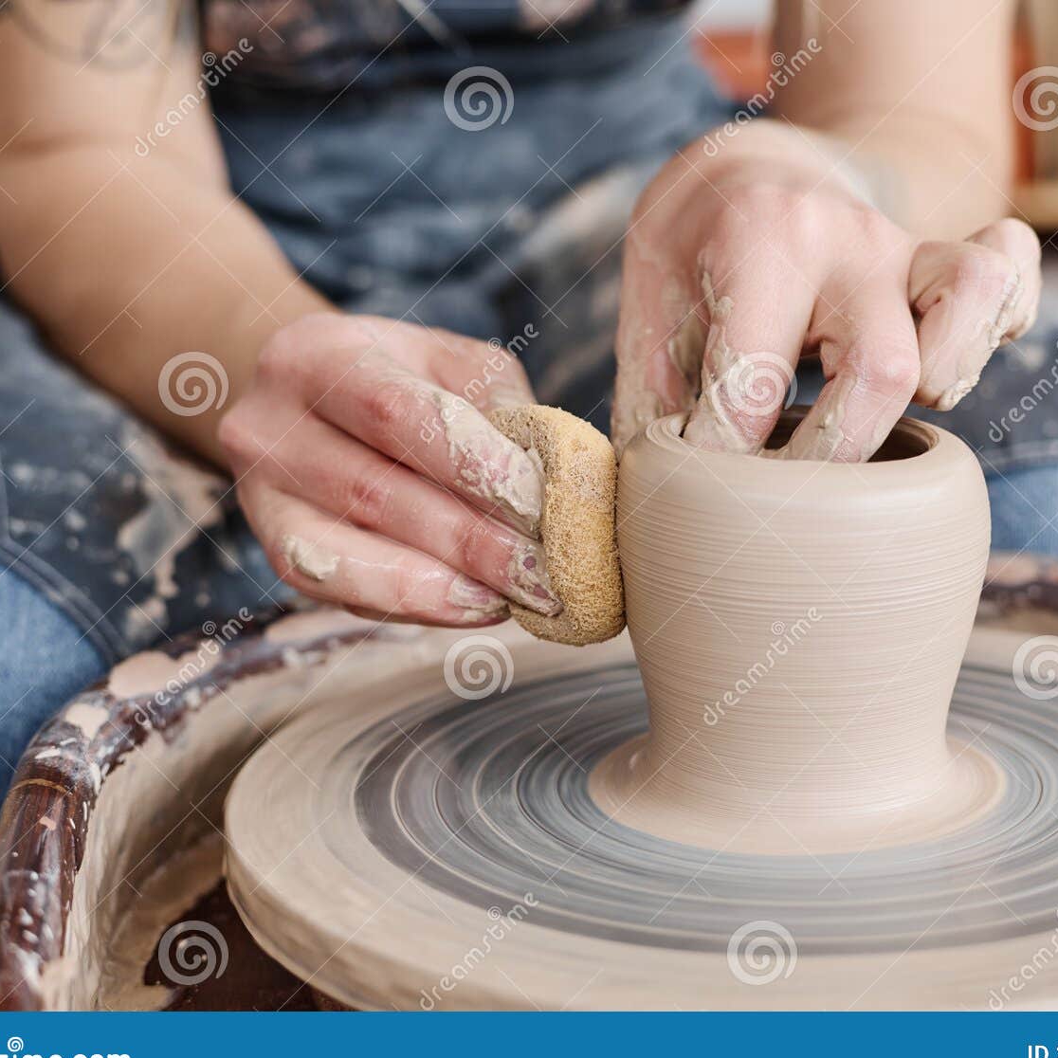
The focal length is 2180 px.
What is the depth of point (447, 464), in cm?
67.2
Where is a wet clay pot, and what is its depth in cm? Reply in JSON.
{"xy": [797, 644], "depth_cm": 63.2}
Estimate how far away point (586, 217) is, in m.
0.986
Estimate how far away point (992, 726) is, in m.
0.720
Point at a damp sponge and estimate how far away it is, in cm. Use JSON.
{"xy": [572, 522], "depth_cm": 66.1}
